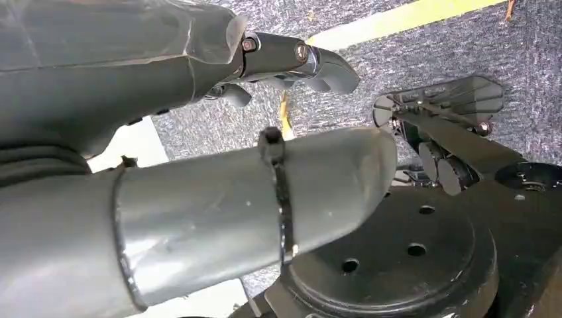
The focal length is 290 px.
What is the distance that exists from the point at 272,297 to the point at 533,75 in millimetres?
515

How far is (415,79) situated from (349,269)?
479mm

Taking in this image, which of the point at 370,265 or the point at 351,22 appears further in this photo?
the point at 351,22

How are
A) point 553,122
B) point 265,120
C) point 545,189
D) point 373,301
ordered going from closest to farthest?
point 373,301
point 545,189
point 553,122
point 265,120

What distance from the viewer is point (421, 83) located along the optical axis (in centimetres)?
51.0

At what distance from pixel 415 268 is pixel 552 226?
0.357 ft

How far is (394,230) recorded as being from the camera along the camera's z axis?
0.451 ft

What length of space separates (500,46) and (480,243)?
44.8 cm

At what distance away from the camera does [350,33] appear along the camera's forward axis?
1.784 ft

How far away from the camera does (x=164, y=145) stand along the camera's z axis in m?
1.085

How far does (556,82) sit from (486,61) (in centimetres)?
9.6

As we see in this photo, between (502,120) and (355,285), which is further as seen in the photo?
(502,120)

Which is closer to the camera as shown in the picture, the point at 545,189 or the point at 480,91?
the point at 545,189

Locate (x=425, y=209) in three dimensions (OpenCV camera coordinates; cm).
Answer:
(7.4, 2.5, 14.5)

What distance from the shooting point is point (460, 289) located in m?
0.107

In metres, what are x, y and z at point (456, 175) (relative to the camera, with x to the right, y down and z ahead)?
(0.171, 0.014, 0.277)

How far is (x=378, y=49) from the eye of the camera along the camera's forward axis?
527 millimetres

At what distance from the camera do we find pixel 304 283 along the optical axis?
0.133 m

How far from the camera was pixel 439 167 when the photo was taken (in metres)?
0.316

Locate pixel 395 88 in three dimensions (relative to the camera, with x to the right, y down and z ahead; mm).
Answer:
(218, -137, 540)

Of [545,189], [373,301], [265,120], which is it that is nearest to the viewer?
[373,301]

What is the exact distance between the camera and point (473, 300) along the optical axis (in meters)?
0.105

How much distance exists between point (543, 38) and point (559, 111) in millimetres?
114
